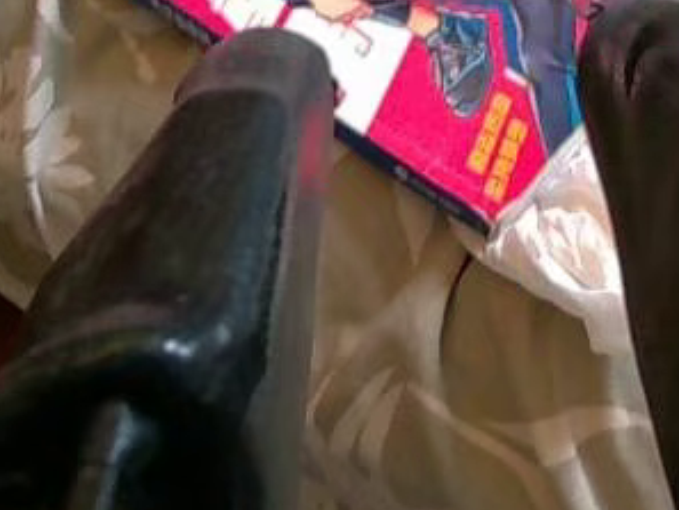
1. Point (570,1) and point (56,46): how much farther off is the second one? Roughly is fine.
About 5 centimeters further away.
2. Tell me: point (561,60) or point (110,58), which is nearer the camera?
Point (561,60), it seems.
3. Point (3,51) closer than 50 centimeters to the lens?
yep
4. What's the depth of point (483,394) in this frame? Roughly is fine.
27 centimeters, roughly.
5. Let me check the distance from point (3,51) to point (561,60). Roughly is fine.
~21 centimeters
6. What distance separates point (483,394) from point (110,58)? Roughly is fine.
Best guess: 18 centimeters.
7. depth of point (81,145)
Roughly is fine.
Maybe 33 centimeters.
